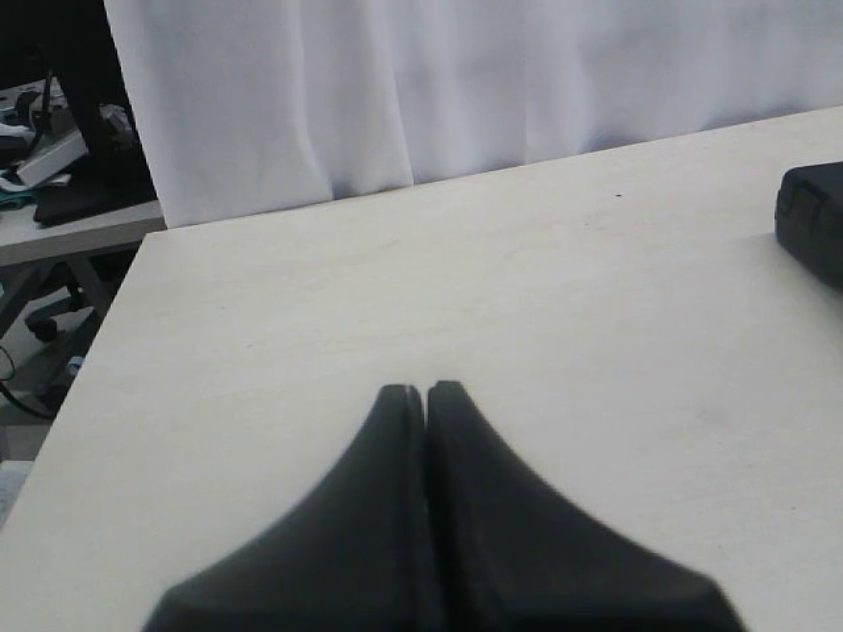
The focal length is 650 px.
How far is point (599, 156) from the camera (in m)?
0.680
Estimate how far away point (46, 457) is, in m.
0.412
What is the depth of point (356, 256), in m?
0.575
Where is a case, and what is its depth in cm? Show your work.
Location: (814, 219)
Edges: (808, 166), (808, 270)
Size in pixels = 270 - 166 = 104 px
Physical size ≈ 7.3 cm
Depth = focal length × physical size / size in pixels = 650 × 7.3 / 104 = 45.6 cm
